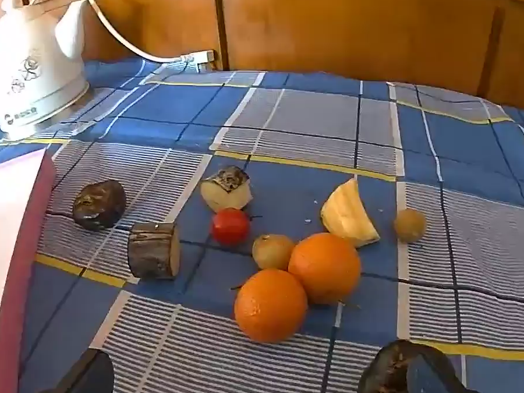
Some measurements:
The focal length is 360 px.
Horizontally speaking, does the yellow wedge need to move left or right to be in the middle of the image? Left
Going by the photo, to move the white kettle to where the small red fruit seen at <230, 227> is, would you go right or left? Right
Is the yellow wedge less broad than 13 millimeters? No
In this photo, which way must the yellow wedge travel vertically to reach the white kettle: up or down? Up
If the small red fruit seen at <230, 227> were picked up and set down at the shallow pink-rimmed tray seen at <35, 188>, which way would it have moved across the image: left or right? Left
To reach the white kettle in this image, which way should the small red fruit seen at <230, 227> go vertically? Up
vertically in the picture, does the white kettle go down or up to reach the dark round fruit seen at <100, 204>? Down
